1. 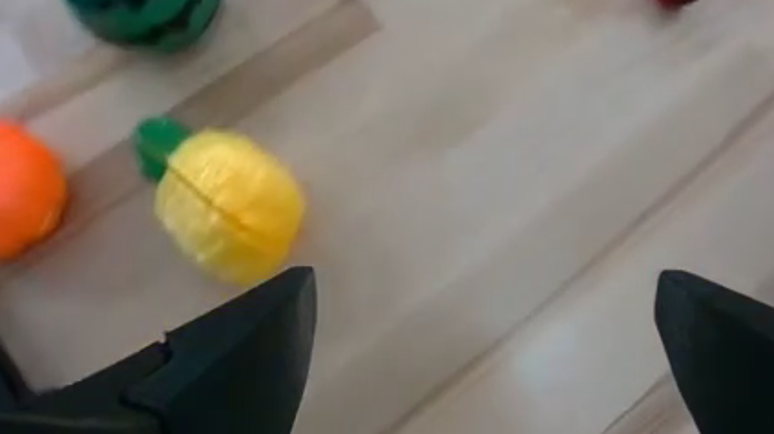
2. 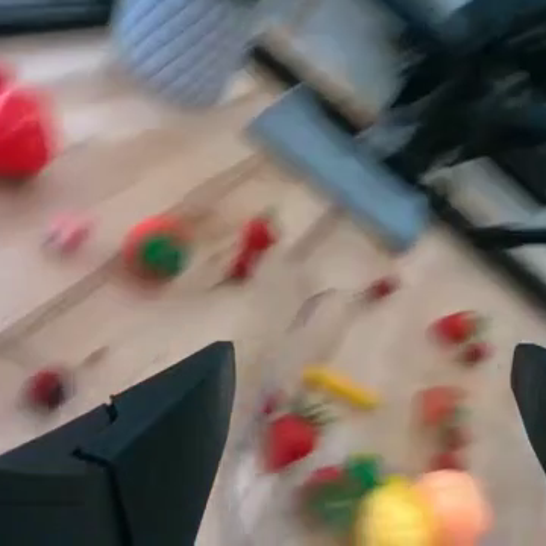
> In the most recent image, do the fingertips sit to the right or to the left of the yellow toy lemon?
left
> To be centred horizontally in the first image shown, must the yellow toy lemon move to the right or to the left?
right
